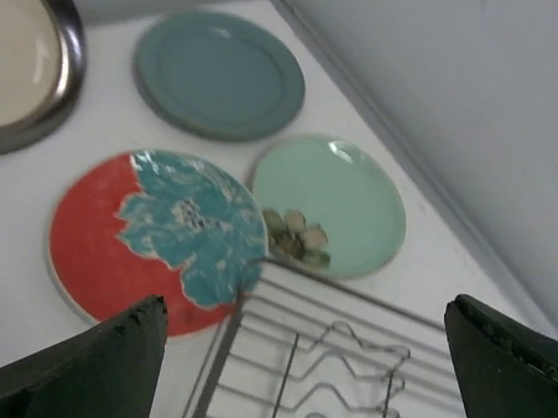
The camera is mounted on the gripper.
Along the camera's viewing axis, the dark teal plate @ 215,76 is 63.9 cm out.
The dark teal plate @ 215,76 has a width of 22.1 cm.
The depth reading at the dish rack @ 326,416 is 47.7 cm.
